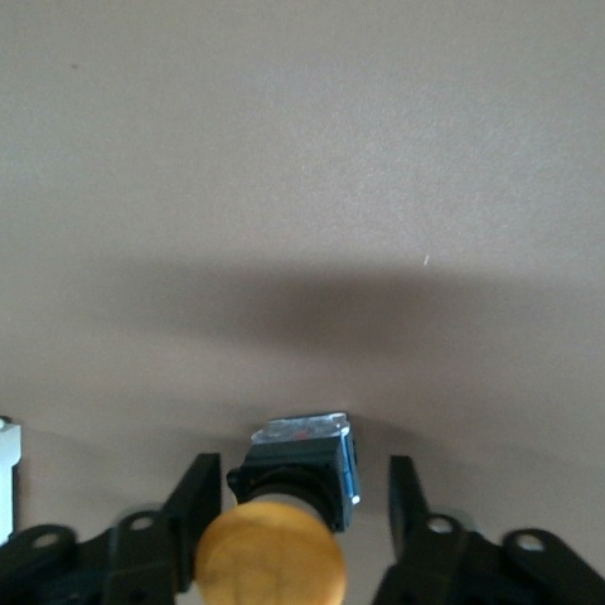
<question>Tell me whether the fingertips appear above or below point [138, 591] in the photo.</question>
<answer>above</answer>
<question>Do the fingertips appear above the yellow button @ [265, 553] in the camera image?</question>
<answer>yes</answer>
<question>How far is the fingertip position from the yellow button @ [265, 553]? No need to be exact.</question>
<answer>5 cm</answer>
